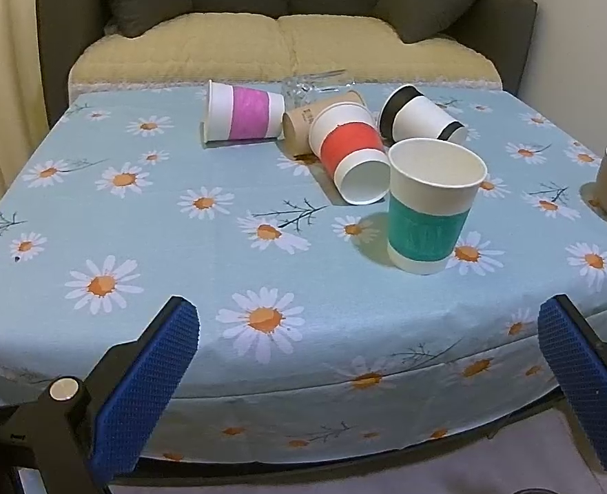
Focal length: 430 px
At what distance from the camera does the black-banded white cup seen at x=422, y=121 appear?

That's 45.8 cm.

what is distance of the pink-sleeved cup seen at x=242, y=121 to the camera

The camera is 46.6 cm from the pink-sleeved cup seen at x=242, y=121.

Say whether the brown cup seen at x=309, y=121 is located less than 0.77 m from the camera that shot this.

Yep

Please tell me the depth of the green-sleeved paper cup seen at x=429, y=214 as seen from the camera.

That's 28.9 cm.

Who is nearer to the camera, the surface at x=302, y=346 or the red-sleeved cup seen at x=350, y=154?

The surface at x=302, y=346 is in front.

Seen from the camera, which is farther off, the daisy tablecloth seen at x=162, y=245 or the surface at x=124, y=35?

The surface at x=124, y=35, by depth.

